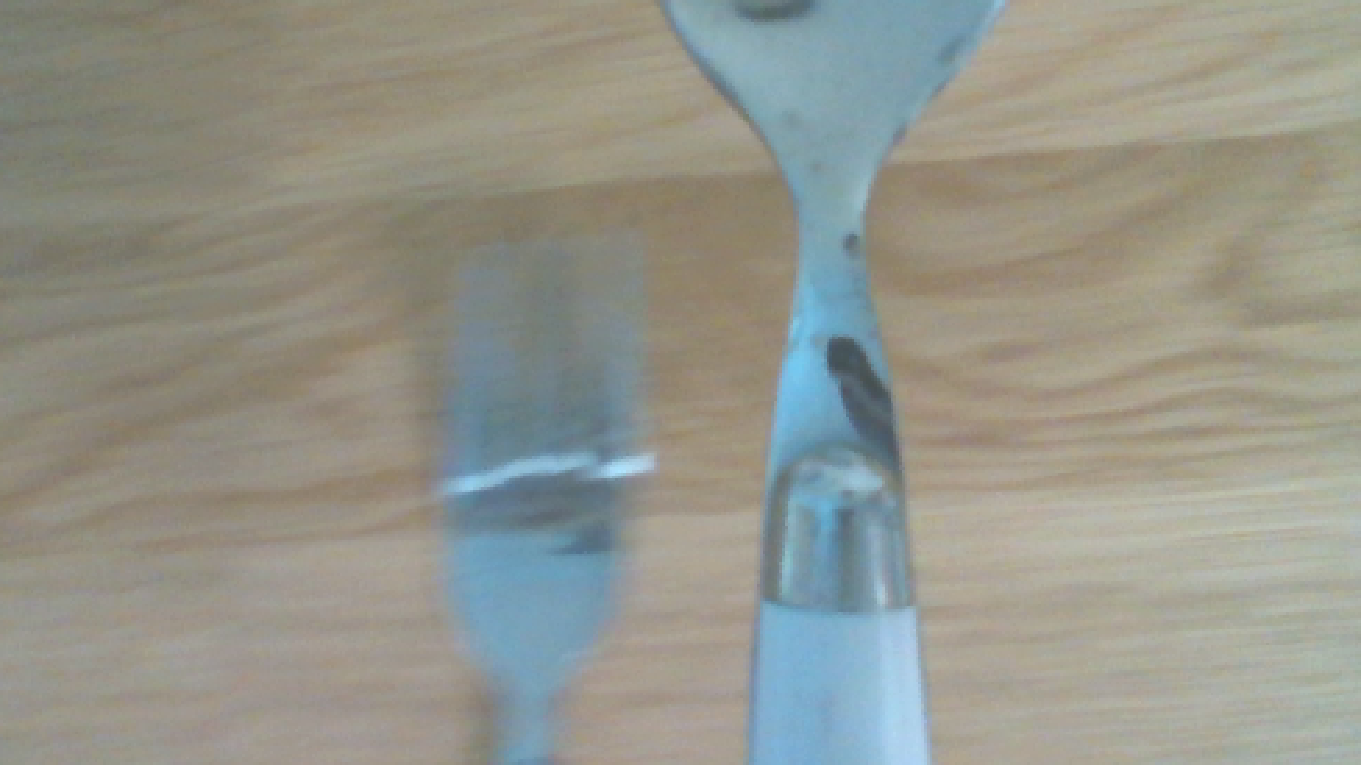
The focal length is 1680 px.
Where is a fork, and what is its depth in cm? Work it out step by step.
Pixel: (546, 368)
Edge pixels: (446, 567), (616, 567)
Size in pixels = 616 − 446 = 170 px
True size ≈ 2.5 cm
Depth = focal length × true size ÷ size in pixels = 1680 × 2.5 ÷ 170 = 24.7 cm
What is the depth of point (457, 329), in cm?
26.1
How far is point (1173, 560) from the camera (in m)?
0.252
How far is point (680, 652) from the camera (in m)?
0.253
